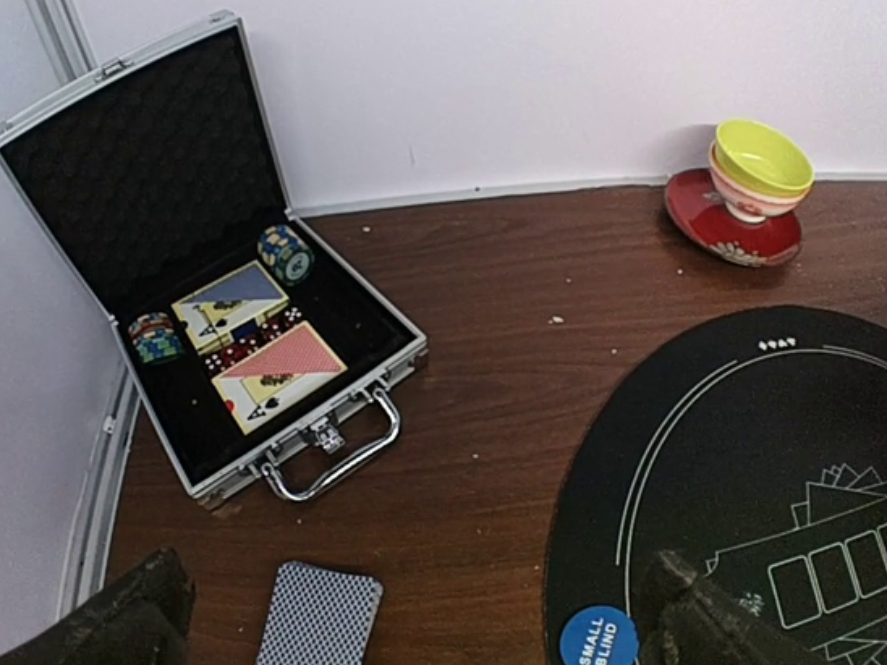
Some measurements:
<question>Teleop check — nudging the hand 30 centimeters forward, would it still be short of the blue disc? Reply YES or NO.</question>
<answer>NO</answer>
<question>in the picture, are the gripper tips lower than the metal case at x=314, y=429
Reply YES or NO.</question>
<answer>YES</answer>
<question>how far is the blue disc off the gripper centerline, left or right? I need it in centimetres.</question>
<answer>Right: 11 centimeters</answer>
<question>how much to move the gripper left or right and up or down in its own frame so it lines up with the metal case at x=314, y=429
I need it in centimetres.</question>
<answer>Left: 7 centimeters, then down: 14 centimeters</answer>
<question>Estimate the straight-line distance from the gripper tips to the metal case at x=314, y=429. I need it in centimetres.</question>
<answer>28 centimeters</answer>
